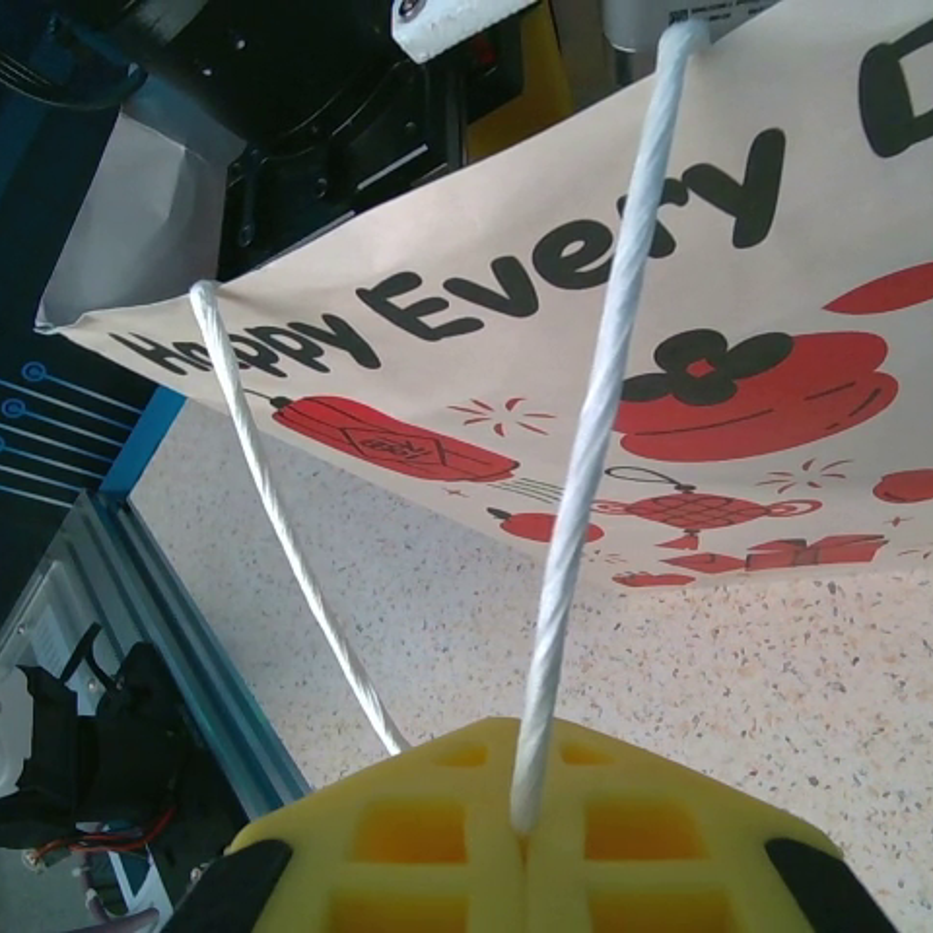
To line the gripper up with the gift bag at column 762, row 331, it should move 3.9 centimeters to the right and 3.8 centimeters up.
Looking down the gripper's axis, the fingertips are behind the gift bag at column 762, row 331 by 5.3 centimeters.
